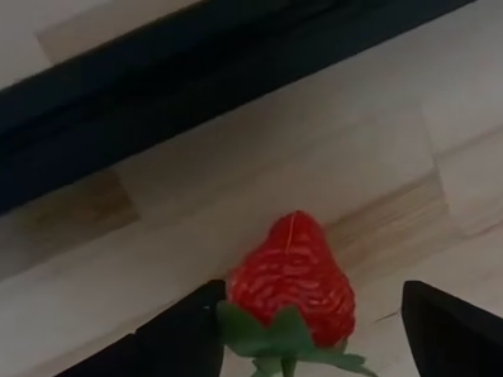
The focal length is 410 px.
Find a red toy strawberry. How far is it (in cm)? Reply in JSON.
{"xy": [293, 281], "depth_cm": 8.7}
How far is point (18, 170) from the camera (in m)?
0.078
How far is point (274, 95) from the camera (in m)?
0.098
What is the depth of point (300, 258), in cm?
8.9
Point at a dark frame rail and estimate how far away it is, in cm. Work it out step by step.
Pixel: (60, 151)
Edges: (126, 35), (172, 136)
Size in the image = √((172 - 126)² + (136 - 35)²) = 111 px
Actual size ≈ 2.0 cm
Distance = focal length × actual size / size in the image = 410 × 2.0 / 111 = 7.4 cm
